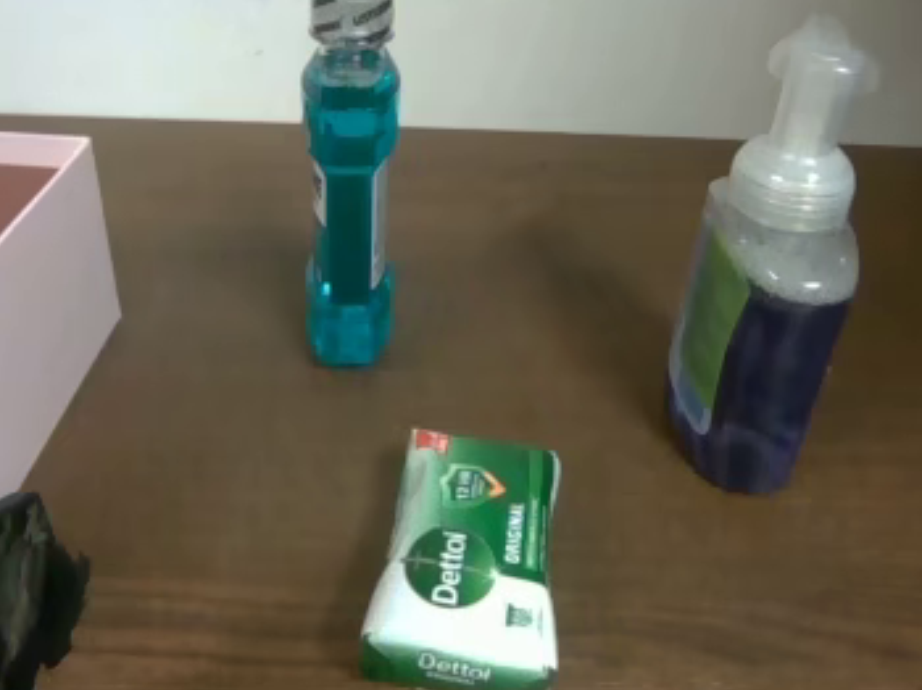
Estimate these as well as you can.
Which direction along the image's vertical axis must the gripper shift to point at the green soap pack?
down

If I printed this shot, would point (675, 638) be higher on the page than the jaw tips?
no

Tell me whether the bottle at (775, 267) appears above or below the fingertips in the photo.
above

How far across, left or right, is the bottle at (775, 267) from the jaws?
right by 0.106 m

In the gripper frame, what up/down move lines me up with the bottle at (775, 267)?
down by 0.064 m

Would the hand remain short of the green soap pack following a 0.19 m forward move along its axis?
no

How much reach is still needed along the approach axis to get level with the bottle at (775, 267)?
approximately 0.192 m

